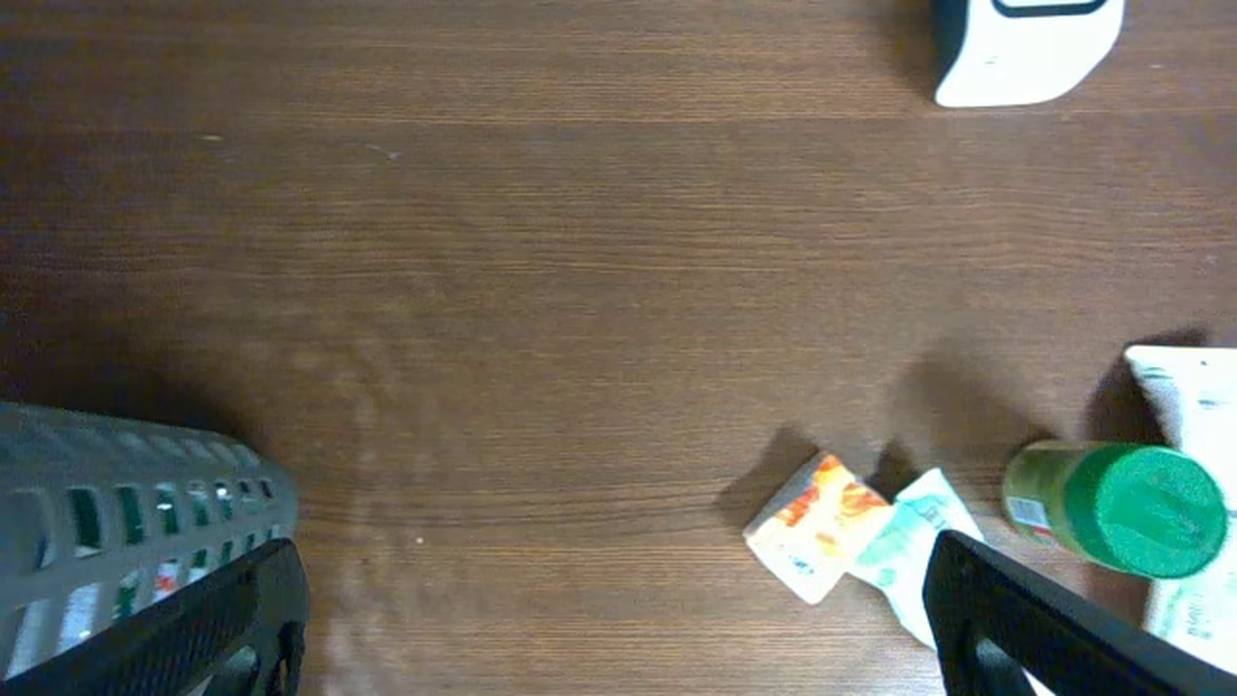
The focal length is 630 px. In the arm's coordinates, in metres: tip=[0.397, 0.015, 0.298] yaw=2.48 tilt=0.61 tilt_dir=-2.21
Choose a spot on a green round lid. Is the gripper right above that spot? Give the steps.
Green round lid: pixel (1145, 501)
Where the gripper would land: (623, 474)
Error right in the picture ≈ 0.264 m
Error up in the picture ≈ -0.007 m
Picture right, in the arm's axes = (cos(yaw), sin(yaw)) = (cos(2.48), sin(2.48)) = (-0.789, 0.614)
Picture up, in the arm's axes = (-sin(yaw), cos(yaw)) = (-0.614, -0.789)
Move = error right × picture right + error up × picture up = 0.264 × (-0.789, 0.614) + (-0.007) × (-0.614, -0.789) = (-0.204, 0.168) m
Goal = tip + move = (0.397, 0.015) + (-0.204, 0.168) = (0.193, 0.183) m
Distance to move = √((-0.204)² + 0.168²) = 0.264 m
Lined up (within 0.02 m)? 0.264 ≥ 0.02, so no
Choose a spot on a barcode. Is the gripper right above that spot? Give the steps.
Barcode: pixel (1029, 513)
Where the gripper would land: (623, 474)
Error right in the picture ≈ 0.238 m
Error up in the picture ≈ -0.019 m
Picture right, in the arm's axes = (cos(yaw), sin(yaw)) = (cos(2.48), sin(2.48)) = (-0.789, 0.614)
Picture up, in the arm's axes = (-sin(yaw), cos(yaw)) = (-0.614, -0.789)
Move = error right × picture right + error up × picture up = 0.238 × (-0.789, 0.614) + (-0.019) × (-0.614, -0.789) = (-0.176, 0.161) m
Goal = tip + move = (0.397, 0.015) + (-0.176, 0.161) = (0.221, 0.176) m
Distance to move = √((-0.176)² + 0.161²) = 0.239 m
Lined up (within 0.02 m)? 0.239 ≥ 0.02, so no
